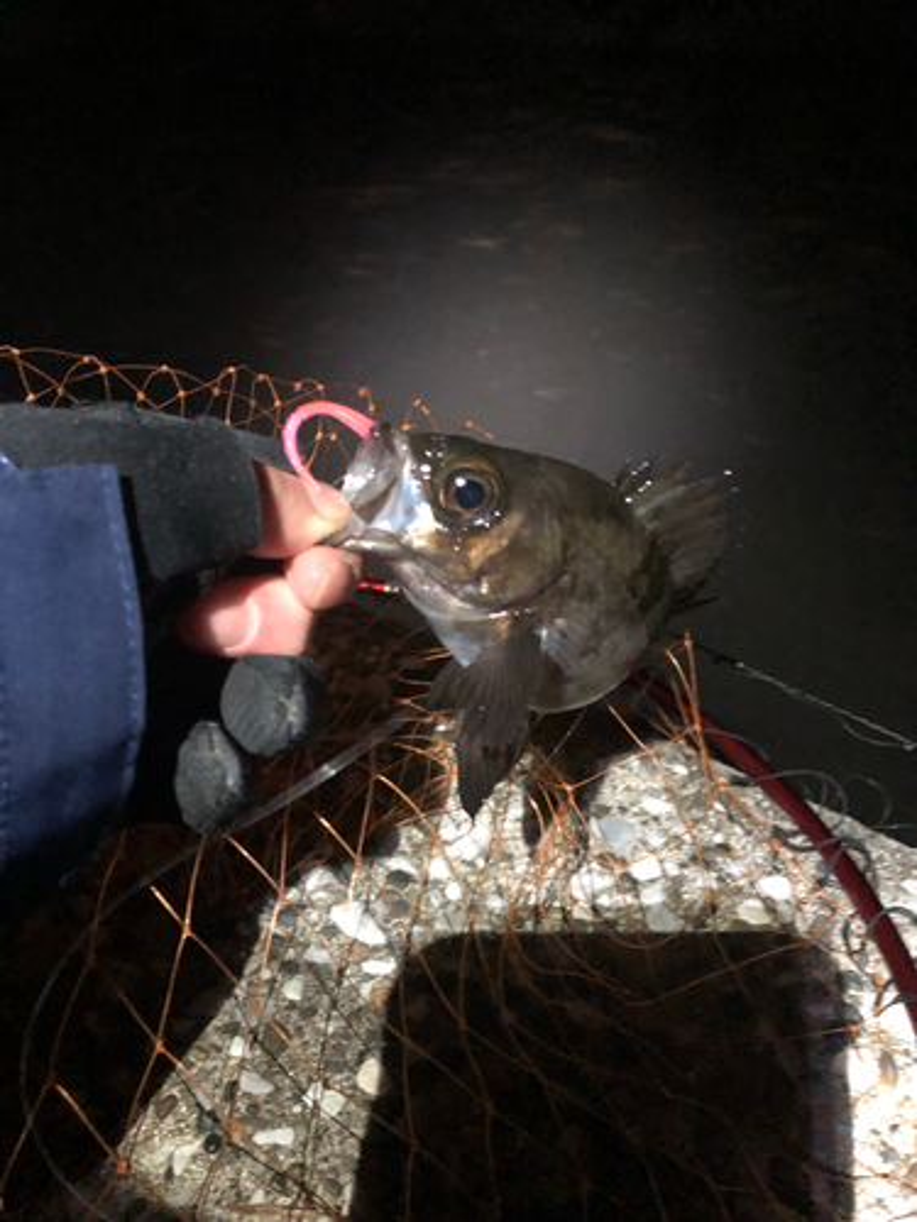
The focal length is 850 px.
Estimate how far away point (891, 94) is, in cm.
36.7
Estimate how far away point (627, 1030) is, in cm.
28.5
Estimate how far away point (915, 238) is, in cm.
36.8
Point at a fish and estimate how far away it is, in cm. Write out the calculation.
Pixel: (529, 575)
Endpoints: (348, 526), (690, 604)
Apparent size = sqrt((690 - 348)^2 + (604 - 526)^2) = 351 px
Physical size: about 10.5 cm
Distance from the camera = focal length * physical size / apparent size = 850 * 10.5 / 351 = 25.4 cm
